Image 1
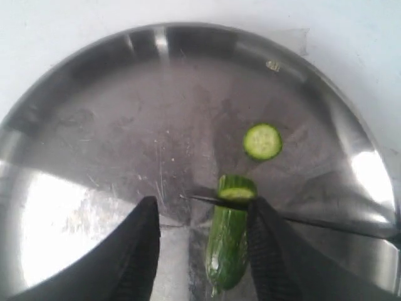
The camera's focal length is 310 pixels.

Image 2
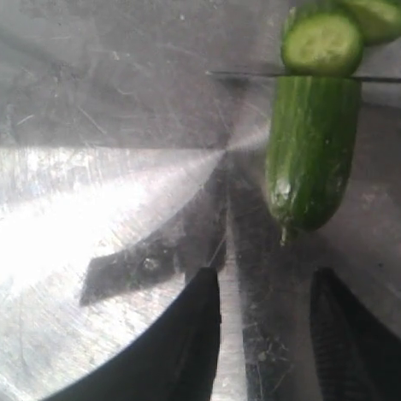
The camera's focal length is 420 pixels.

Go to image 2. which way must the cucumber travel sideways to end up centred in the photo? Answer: left
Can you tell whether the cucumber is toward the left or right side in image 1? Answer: right
